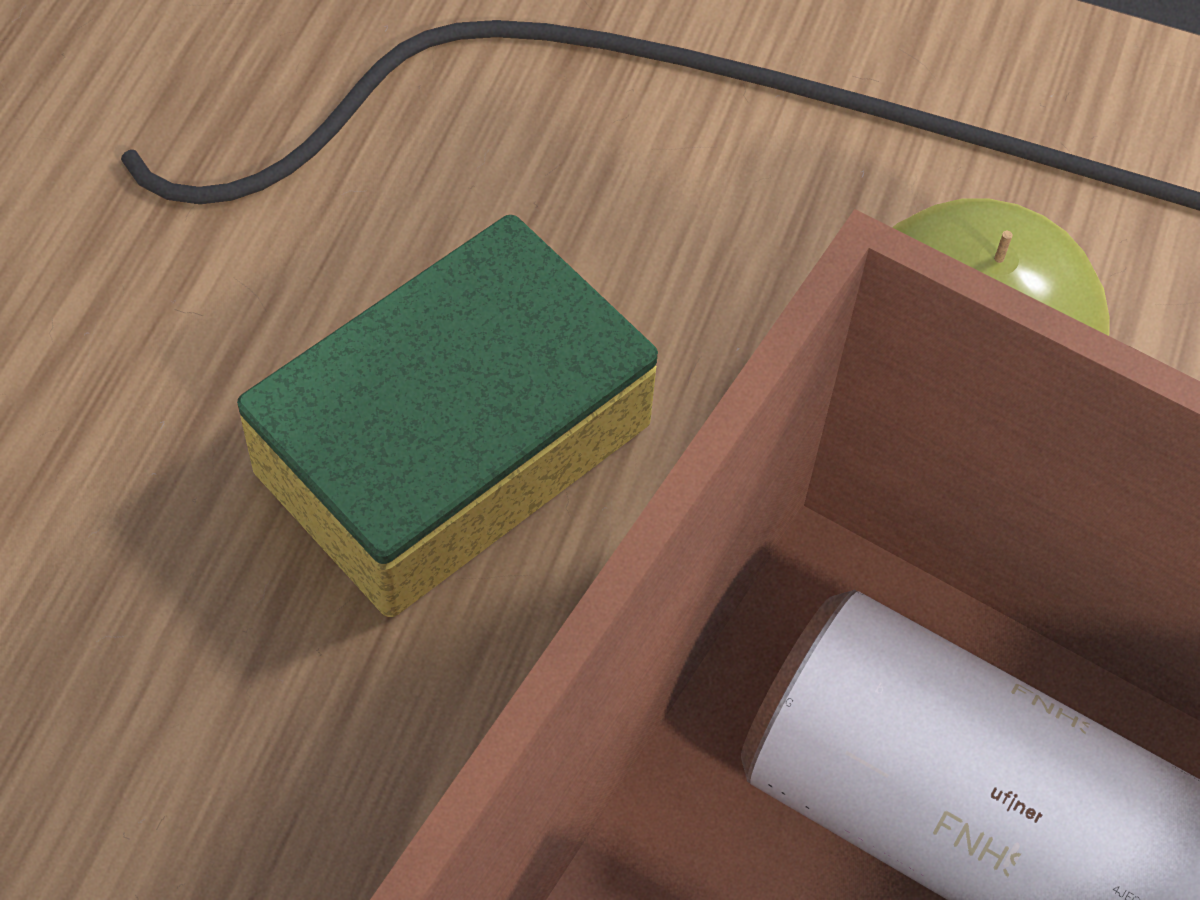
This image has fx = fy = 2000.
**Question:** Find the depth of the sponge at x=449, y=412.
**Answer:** ~50.9 cm

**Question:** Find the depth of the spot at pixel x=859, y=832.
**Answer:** ~46.0 cm

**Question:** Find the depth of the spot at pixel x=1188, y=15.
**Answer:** ~146.6 cm

